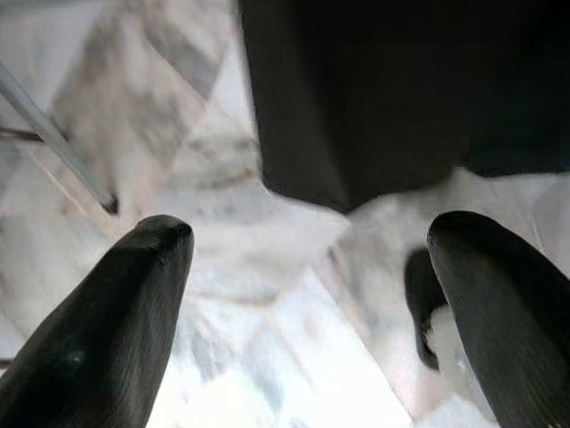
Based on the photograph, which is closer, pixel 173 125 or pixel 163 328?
pixel 163 328

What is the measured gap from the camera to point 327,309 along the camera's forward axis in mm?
650

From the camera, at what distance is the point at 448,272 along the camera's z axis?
0.301 feet

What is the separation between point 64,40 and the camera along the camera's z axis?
830 mm

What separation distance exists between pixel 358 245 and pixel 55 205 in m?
0.641

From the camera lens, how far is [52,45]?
2.747 feet

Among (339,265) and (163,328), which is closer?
(163,328)

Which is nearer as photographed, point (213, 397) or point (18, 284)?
point (213, 397)

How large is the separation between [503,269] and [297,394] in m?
0.665

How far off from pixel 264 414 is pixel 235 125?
20.39 inches

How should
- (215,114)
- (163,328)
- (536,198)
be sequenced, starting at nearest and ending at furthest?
1. (163,328)
2. (536,198)
3. (215,114)

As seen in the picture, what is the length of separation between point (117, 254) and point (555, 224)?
2.235 ft

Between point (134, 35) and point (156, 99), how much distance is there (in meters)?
0.145

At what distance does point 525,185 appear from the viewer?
598 mm

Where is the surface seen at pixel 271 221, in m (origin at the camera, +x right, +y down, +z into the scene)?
(-0.024, 0.013, 0.678)

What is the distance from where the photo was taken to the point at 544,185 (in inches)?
23.38

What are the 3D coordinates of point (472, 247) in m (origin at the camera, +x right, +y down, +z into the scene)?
(0.039, 0.007, 0.081)

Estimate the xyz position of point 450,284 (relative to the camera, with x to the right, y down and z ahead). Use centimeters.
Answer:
(3.9, 1.7, 9.2)

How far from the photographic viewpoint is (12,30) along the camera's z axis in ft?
2.827

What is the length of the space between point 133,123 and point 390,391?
0.676 m

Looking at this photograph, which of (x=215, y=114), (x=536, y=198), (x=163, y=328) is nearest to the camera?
(x=163, y=328)

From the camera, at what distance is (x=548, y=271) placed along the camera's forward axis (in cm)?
6.9

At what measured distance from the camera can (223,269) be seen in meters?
0.704
